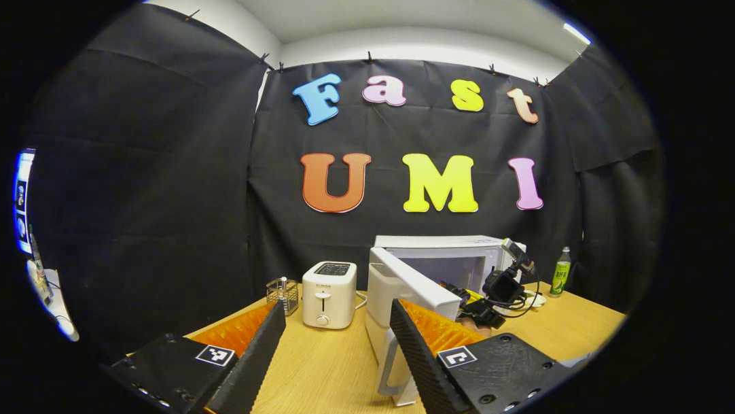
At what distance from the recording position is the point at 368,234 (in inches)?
34.87

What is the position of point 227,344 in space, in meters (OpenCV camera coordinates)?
(-0.066, 0.077, 0.068)

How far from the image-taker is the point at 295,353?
32.5 cm

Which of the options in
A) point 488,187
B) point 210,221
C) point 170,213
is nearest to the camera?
point 170,213

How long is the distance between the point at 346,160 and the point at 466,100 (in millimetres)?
748

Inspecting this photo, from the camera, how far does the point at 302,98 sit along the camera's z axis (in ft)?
3.140

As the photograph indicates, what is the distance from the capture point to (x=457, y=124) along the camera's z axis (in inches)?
36.66

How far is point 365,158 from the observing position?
0.928 m

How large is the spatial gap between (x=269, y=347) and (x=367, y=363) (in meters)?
0.344

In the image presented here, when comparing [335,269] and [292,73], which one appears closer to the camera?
[335,269]

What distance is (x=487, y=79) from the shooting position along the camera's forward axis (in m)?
0.940

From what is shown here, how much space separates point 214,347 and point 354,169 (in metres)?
0.900

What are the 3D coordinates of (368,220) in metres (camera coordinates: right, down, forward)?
(0.005, 0.064, 0.893)

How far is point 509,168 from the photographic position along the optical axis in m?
0.875

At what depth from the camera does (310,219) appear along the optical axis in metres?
0.886

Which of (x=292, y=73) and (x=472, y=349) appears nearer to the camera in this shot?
(x=472, y=349)

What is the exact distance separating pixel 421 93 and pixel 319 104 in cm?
52.5
